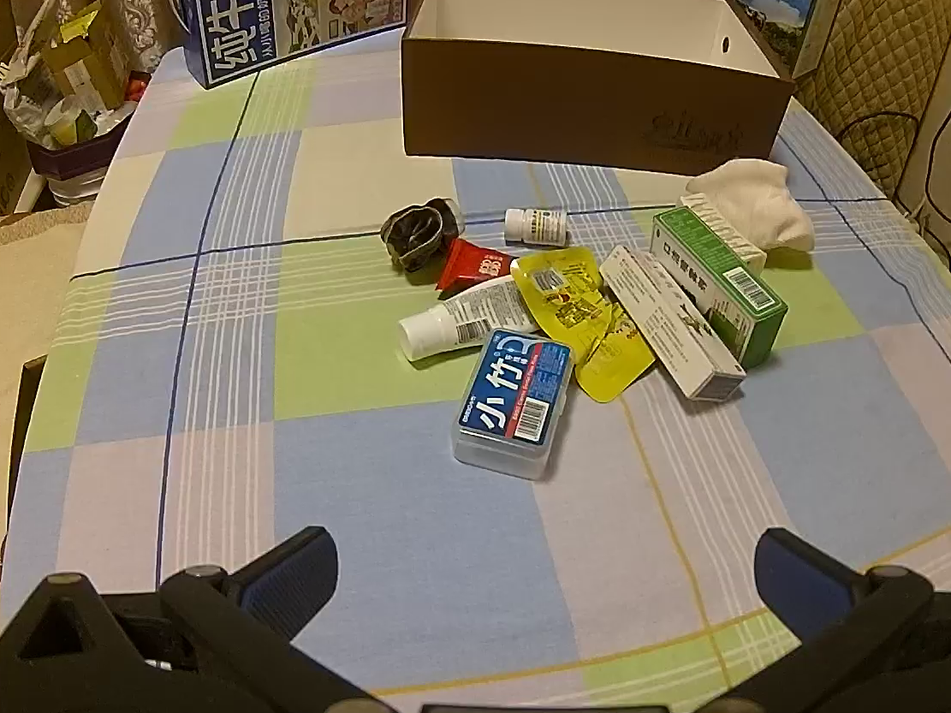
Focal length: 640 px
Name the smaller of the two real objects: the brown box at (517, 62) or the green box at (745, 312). The green box.
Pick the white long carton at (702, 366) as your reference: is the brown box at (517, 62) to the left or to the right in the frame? Left.
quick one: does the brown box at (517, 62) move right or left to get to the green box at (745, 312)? Right.
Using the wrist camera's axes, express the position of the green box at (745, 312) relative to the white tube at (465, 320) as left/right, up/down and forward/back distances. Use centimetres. Right: 17.9 cm, then up: 0.5 cm, then back: 1.4 cm.
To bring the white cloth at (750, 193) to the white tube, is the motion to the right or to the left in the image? Left.
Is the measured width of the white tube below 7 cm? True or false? True.
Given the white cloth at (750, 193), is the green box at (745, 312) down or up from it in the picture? Down.
